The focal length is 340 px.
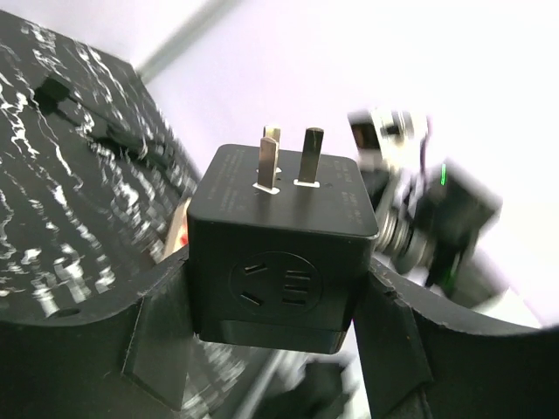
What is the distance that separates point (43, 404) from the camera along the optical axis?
0.053 m

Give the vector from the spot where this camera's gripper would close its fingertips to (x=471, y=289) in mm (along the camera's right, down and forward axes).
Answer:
(201, 61, 204)

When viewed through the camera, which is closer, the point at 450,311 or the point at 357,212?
the point at 450,311

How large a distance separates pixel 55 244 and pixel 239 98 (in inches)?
21.58

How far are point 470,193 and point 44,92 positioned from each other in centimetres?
60.2

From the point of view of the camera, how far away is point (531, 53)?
637 mm

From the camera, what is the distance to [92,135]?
0.560 m

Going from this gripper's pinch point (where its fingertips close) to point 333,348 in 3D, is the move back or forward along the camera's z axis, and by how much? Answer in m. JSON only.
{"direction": "back", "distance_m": 0.024}

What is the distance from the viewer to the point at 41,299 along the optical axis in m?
0.353

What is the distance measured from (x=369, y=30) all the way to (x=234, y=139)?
1.261 feet

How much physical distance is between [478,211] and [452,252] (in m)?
0.053

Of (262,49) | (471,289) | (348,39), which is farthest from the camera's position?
(262,49)

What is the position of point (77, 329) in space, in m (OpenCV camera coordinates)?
(-0.034, 0.020, 0.056)

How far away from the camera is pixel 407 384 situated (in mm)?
80

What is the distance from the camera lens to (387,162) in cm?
31.3

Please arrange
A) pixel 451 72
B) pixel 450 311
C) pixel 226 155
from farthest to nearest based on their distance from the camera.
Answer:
pixel 451 72 → pixel 226 155 → pixel 450 311

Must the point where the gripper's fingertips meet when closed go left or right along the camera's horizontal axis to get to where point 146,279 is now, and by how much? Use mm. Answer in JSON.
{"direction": "left", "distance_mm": 38}

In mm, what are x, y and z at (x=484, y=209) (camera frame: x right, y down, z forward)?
(196, -4, 325)

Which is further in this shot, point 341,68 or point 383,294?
point 341,68

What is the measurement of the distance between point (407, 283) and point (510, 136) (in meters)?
0.736

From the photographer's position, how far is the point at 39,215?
1.323 ft

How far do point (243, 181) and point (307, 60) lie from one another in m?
0.725

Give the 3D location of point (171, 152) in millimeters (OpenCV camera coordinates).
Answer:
(-229, -127, 715)

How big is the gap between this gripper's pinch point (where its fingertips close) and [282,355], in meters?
0.592

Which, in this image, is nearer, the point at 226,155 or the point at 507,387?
the point at 507,387

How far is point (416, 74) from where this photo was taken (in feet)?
2.312

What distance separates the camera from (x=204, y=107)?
84.4 centimetres
